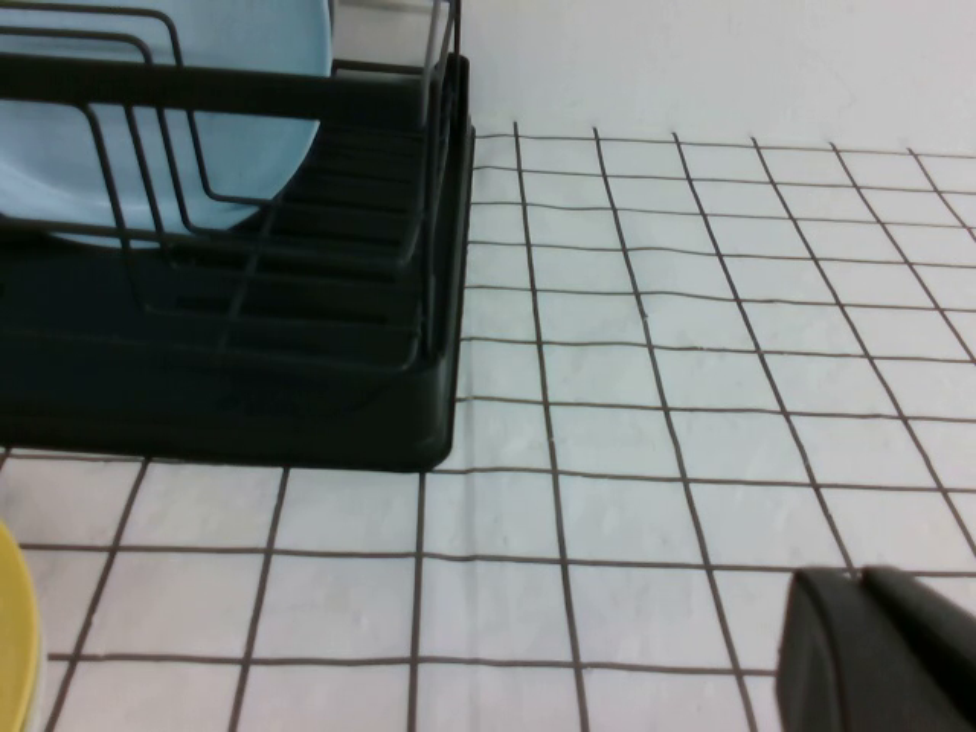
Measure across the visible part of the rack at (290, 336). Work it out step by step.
Physical span ≈ 14.7 cm
Edge pixels: (236, 70), (236, 461)
Span in the image = 461 - 70 = 391 px
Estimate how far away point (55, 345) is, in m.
0.35
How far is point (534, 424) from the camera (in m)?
0.39
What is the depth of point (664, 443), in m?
0.39
